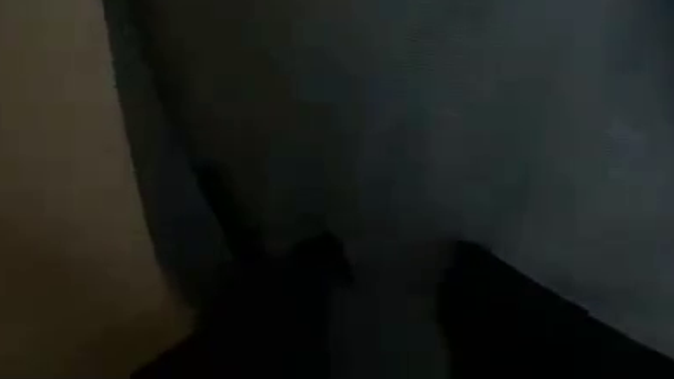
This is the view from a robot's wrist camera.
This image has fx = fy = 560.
**Question:** How far off is the surface at (666, 255) from whoever took this picture? In millimeters, please. No need to be exact. Answer in JSON.
**Answer:** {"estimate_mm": 108}

**Question:** What's the distance from my viewpoint to the surface at (366, 144)? In millimeters, please. No need to be exact. Answer in JSON.
**Answer:** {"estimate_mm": 107}

**Question:** For this image, determine the depth of the surface at (576, 51). In millimeters, please. No need to be exact. Answer in JSON.
**Answer:** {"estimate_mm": 105}

**Question:** Give me the depth of the surface at (628, 246). In millimeters, please. No need to be exact. Answer in JSON.
**Answer:** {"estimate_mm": 108}

